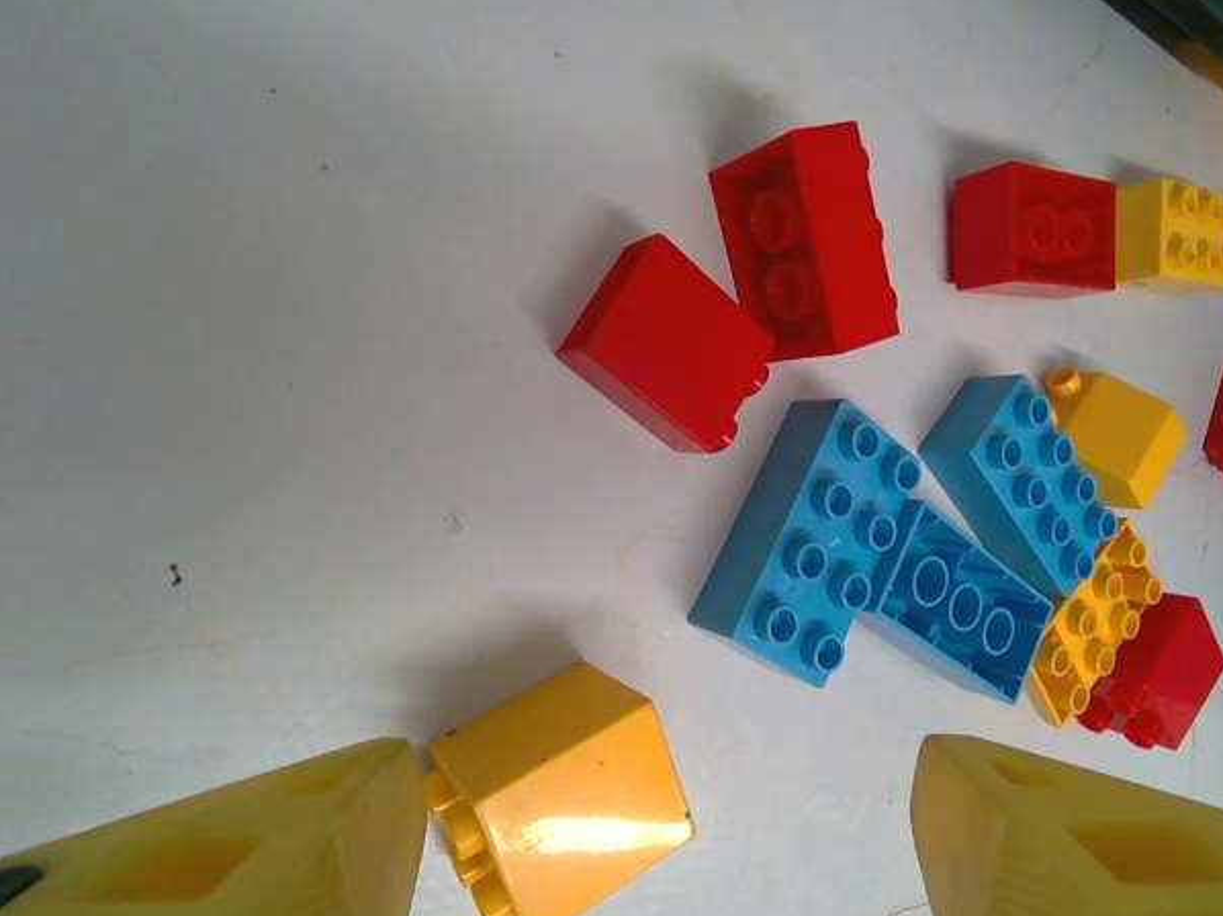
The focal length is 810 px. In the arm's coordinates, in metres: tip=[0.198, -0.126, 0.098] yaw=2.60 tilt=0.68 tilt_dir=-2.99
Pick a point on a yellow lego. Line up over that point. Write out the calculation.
Yellow lego: at (561, 798)
Where the gripper would land: (450, 640)
Gap right in the picture ≈ 0.010 m
Gap up in the picture ≈ -0.025 m
Picture right, in the arm's axes = (cos(yaw), sin(yaw)) = (cos(2.60), sin(2.60)) = (-0.857, 0.516)
Picture up, in the arm's axes = (-sin(yaw), cos(yaw)) = (-0.516, -0.857)
Move = gap right × picture right + gap up × picture up = 0.010 × (-0.857, 0.516) + (-0.025) × (-0.516, -0.857) = (0.004, 0.027) m
Goal = tip + move = (0.198, -0.126) + (0.004, 0.027) = (0.202, -0.099) m
Distance to move = √(0.004² + 0.027²) = 0.027 m
Lined up before moving (within 0.02 m)? 0.027 ≥ 0.02, so no
